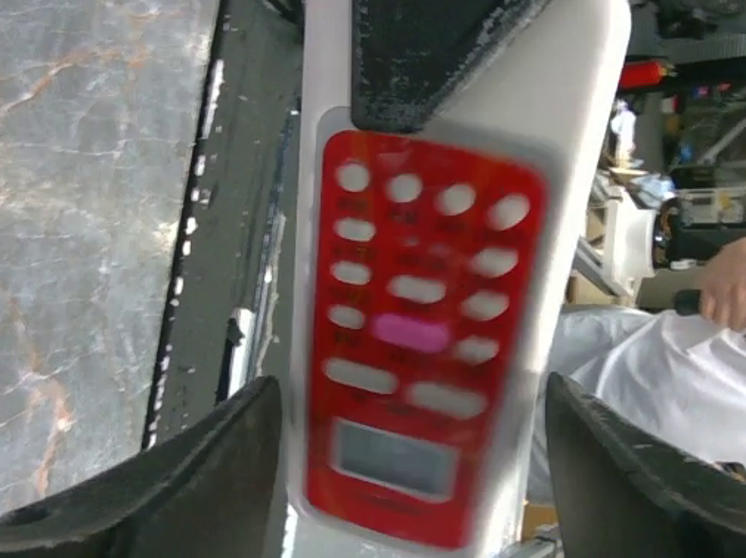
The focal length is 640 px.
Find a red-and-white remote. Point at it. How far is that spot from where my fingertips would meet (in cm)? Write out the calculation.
Where the fingertips would meet: pixel (411, 386), depth ≈ 14.9 cm
Red-and-white remote: pixel (442, 208), depth ≈ 11.1 cm
Forward = object depth - fingertip depth = 11.1 - 14.9 = -3.8 cm
Right of the fingertips ≈ 0.6 cm
Down from the fingertips ≈ -3.5 cm
Straight-line distance = √(forward² + right² + down²) = √((-3.8)² + 0.6² + (-3.5)²) = 5.2 cm
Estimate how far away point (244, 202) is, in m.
0.375
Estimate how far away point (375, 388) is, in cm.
12.8
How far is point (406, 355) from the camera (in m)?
0.124
